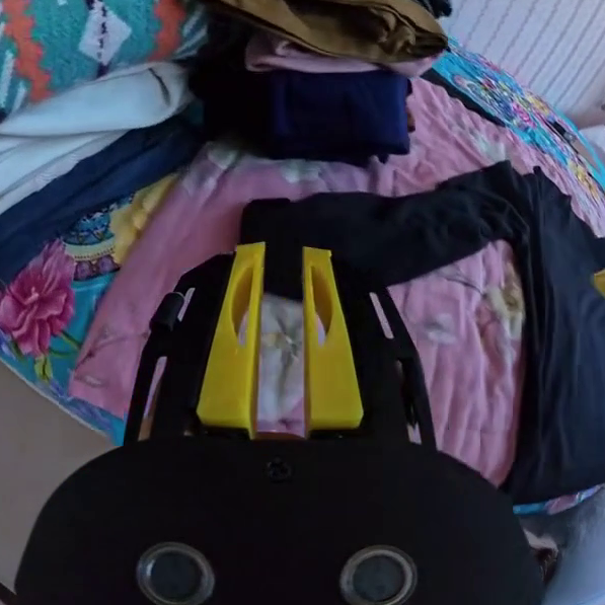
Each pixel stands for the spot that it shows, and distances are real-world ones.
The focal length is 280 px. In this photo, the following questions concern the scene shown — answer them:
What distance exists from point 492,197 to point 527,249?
0.233 feet

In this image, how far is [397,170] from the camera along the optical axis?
0.250 metres

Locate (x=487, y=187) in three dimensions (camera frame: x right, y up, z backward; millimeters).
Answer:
(222, 124, -275)

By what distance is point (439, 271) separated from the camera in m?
0.224

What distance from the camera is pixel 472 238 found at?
0.232 meters

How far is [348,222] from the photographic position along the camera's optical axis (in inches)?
8.28

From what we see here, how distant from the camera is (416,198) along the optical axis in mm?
238

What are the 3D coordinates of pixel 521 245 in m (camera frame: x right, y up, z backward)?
(0.235, 0.049, -0.248)

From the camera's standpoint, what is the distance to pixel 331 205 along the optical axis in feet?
0.699

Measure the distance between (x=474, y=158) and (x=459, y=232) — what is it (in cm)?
15.5

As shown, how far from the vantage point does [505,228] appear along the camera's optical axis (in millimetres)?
249

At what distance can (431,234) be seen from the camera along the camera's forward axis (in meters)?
0.223

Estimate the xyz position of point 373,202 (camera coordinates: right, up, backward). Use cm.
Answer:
(6.1, 8.2, -22.4)

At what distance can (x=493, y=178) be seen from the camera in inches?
11.14
